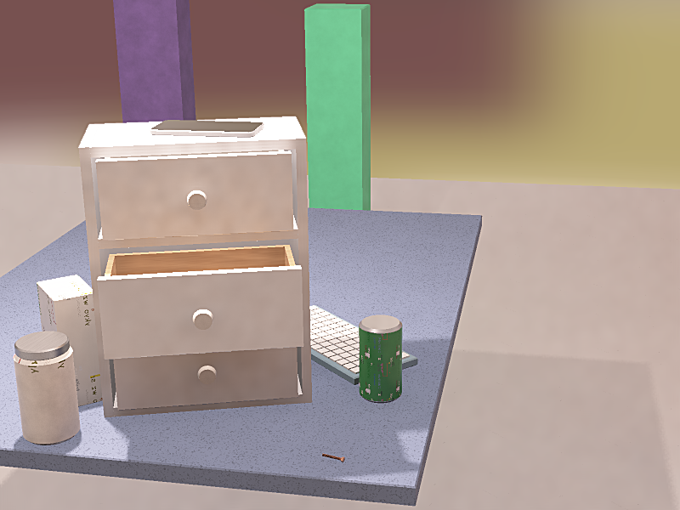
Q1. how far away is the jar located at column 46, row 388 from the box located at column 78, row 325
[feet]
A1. 0.5 ft.

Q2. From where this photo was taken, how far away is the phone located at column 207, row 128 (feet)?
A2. 4.9 ft.

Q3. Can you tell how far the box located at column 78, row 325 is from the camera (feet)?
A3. 5.1 ft.

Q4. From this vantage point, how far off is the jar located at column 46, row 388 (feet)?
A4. 4.7 ft.

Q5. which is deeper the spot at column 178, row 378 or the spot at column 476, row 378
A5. The spot at column 476, row 378.

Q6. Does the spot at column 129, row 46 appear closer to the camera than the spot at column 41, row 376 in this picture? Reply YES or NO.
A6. NO.

